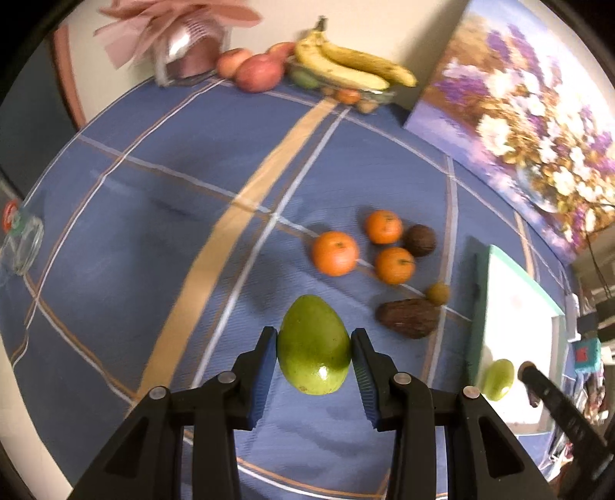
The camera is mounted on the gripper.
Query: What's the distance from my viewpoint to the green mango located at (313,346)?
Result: 10 cm
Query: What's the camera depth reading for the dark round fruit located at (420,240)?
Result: 22 cm
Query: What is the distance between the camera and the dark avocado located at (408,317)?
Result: 19 cm
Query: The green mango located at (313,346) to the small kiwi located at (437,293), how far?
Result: 17 cm
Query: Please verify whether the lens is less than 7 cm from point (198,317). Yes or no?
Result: No
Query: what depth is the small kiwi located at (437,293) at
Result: 21 cm
